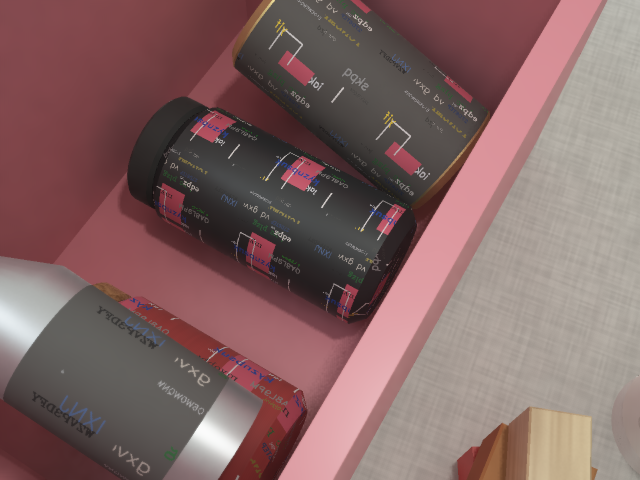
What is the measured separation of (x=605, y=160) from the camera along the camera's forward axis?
439 mm

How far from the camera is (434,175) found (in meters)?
0.368

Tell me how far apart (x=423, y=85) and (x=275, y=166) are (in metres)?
0.081

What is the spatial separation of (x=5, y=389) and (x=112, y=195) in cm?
18.0

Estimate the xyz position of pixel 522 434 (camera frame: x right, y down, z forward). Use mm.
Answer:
(72, 69, 275)

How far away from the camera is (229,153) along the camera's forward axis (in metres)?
0.360

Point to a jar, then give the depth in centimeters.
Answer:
[271, 207], 35.1 centimeters

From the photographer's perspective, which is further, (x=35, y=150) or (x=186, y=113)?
(x=186, y=113)

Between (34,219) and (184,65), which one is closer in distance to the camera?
(34,219)

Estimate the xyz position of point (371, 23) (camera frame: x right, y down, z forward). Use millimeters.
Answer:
(25, -104, 370)

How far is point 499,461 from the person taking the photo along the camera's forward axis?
0.964ft

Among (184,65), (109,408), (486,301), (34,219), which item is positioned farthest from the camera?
(184,65)

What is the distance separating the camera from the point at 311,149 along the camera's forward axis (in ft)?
1.431

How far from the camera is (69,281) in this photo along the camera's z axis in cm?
27.0

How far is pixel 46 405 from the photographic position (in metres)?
0.256

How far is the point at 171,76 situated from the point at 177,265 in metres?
0.104

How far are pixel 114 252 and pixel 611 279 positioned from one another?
0.263 m

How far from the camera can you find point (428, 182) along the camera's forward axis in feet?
1.215
